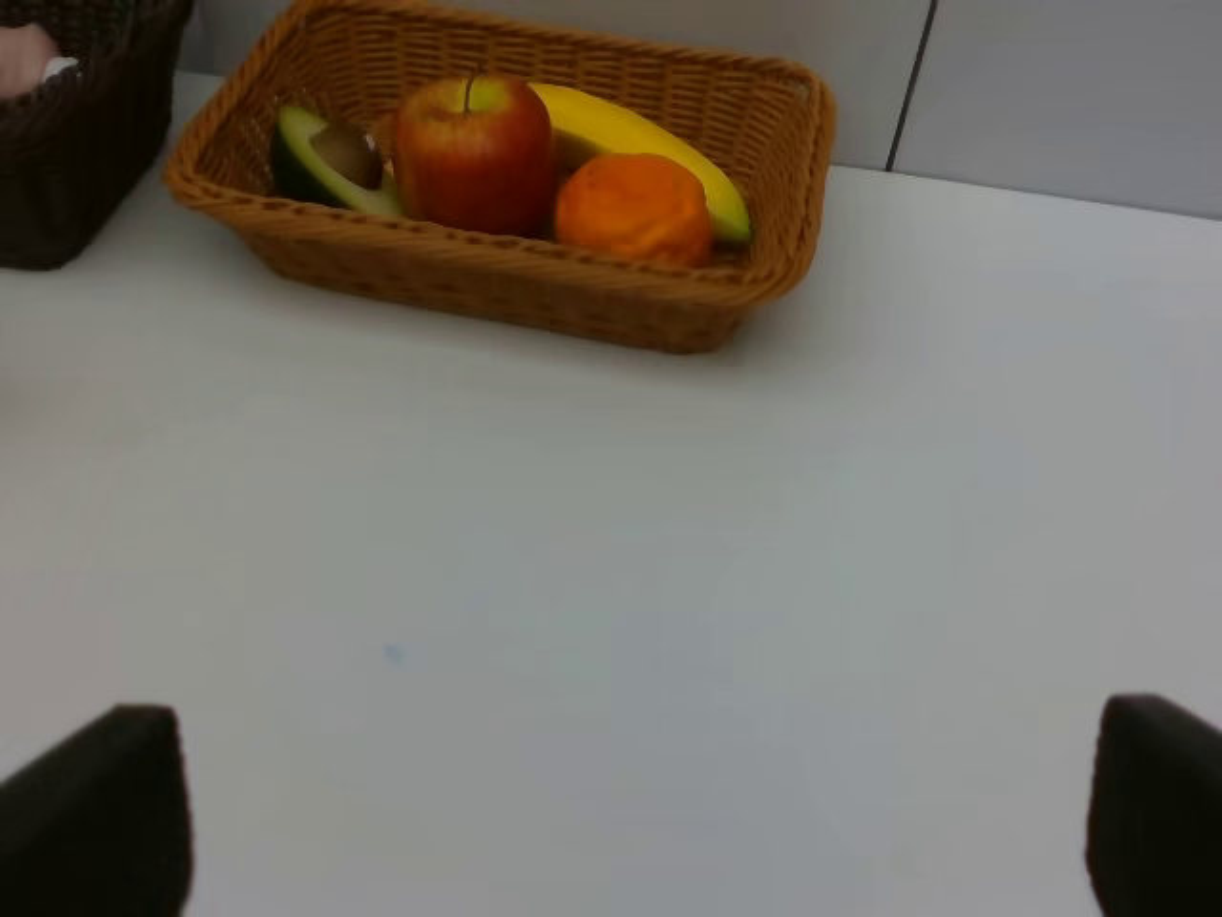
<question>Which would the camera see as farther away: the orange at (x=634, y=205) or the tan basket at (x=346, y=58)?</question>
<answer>The tan basket.</answer>
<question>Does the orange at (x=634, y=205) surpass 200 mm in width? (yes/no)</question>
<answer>No.</answer>
